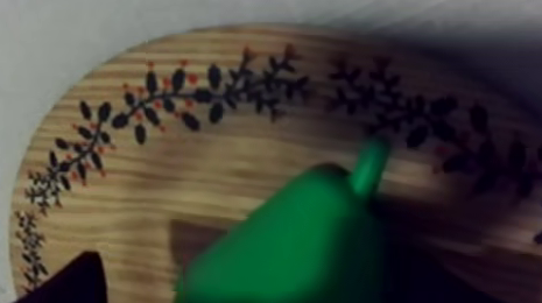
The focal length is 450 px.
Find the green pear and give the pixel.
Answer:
[286,269]

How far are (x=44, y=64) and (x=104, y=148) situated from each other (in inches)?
2.27

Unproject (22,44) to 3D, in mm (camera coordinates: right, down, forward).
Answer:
(-123, -53, 195)

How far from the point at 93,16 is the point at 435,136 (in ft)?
0.464

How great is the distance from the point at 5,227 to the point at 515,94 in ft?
0.927

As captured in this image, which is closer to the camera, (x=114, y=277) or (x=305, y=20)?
(x=305, y=20)

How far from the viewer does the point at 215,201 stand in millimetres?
169

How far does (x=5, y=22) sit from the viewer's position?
19.6 centimetres

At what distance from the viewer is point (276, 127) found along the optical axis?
147 millimetres

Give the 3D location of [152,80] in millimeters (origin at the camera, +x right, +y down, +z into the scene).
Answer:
(-43, -25, 157)

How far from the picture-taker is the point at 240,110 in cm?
15.0

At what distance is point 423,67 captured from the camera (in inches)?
4.80

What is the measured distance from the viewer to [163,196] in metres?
0.177

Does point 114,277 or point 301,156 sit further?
point 114,277

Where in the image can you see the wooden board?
(197, 152)

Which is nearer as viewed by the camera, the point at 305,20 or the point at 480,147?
the point at 480,147

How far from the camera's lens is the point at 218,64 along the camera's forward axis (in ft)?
0.478

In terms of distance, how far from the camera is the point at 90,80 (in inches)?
6.58

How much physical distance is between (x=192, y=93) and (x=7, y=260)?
0.680 feet
